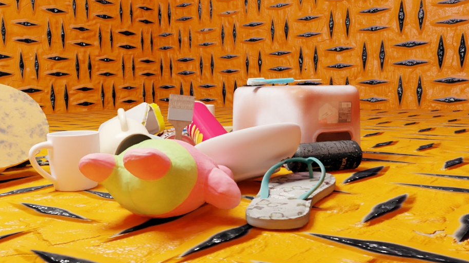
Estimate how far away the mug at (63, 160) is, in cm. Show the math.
Edge pixels: (28, 151), (99, 151)
True span ~ 11.2 cm
Span in the image = 99 - 28 = 71 px
Focal length ~ 470 px
Distance from the camera = focal length * true span / span in the image = 470 * 11.2 / 71 = 74.1 cm
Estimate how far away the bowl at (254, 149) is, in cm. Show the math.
Edge pixels: (199, 150), (300, 127)
True span ~ 16.3 cm
Span in the image = sqrt((300 - 199)**2 + (150 - 127)**2) = 104 px
Distance from the camera = focal length * true span / span in the image = 470 * 16.3 / 104 = 73.7 cm
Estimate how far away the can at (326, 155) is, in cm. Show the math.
Edge pixels: (287, 163), (361, 160)
True span ~ 13.3 cm
Span in the image = sqrt((361 - 287)**2 + (163 - 160)**2) = 74 px
Distance from the camera = focal length * true span / span in the image = 470 * 13.3 / 74 = 84.5 cm
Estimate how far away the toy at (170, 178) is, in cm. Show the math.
Edge pixels: (79, 162), (240, 199)
True span ~ 20.8 cm
Span in the image = sqrt((240 - 79)**2 + (199 - 162)**2) = 165 px
Distance from the camera = focal length * true span / span in the image = 470 * 20.8 / 165 = 59.2 cm
